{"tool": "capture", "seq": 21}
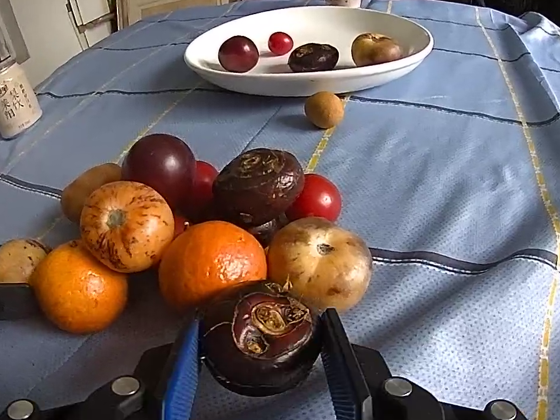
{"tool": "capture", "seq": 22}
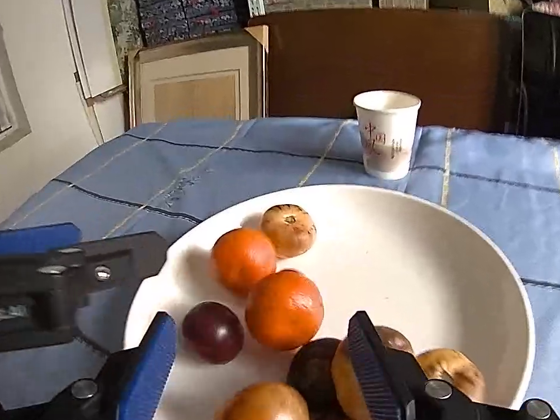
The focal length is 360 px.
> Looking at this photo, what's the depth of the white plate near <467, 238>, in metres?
The depth at the white plate near <467, 238> is 0.241 m.
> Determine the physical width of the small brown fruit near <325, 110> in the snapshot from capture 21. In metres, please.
The small brown fruit near <325, 110> in the snapshot from capture 21 is roughly 0.028 m across.
